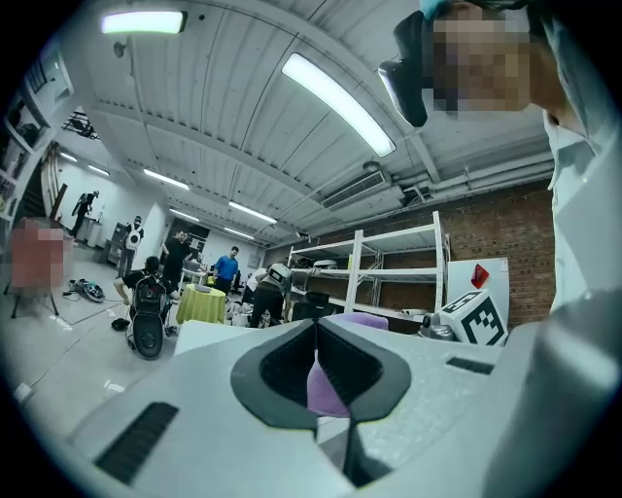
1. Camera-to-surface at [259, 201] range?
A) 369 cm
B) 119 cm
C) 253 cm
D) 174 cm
A)
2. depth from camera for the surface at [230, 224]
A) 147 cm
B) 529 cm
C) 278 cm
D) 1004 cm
B)
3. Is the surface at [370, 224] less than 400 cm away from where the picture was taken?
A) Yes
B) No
A)
